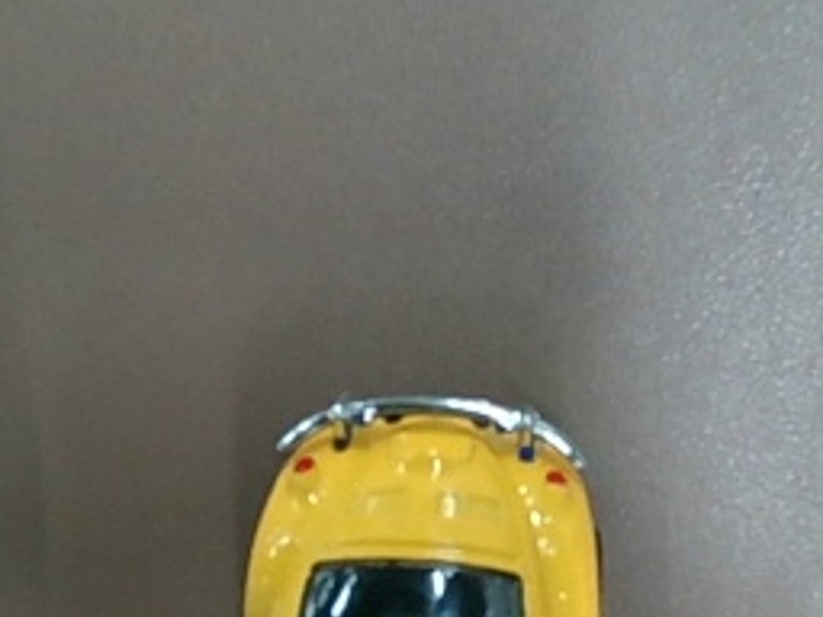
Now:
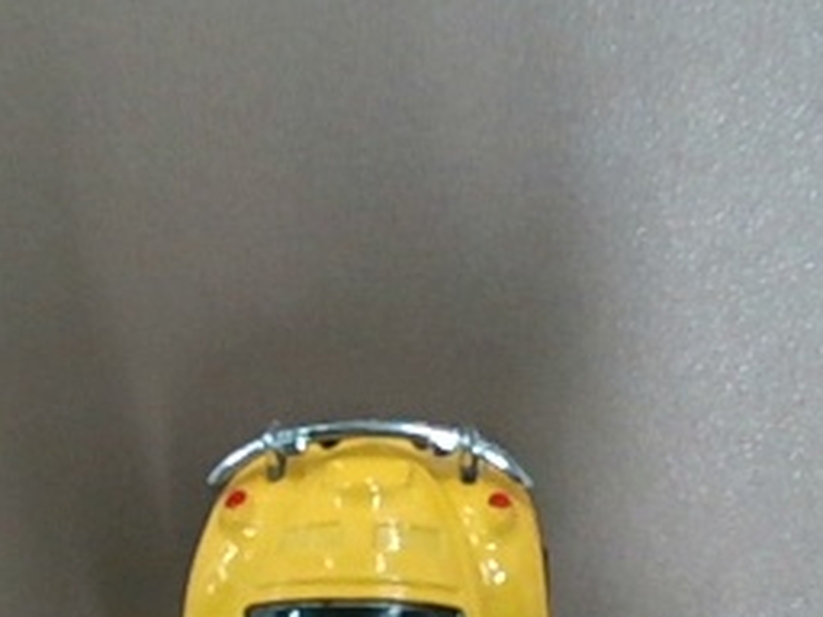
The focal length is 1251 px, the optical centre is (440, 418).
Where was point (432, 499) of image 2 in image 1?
moved
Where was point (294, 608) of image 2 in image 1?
moved
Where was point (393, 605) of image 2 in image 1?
moved
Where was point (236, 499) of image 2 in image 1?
moved
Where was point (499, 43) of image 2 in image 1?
out of view
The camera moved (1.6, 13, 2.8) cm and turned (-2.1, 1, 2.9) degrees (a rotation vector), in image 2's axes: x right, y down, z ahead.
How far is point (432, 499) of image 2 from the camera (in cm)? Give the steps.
In image 1: it moved, so can't triangulate
Depth by eye ≈ 14.5 cm
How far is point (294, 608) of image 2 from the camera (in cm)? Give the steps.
In image 1: it moved, so can't triangulate
Depth by eye ≈ 13.8 cm
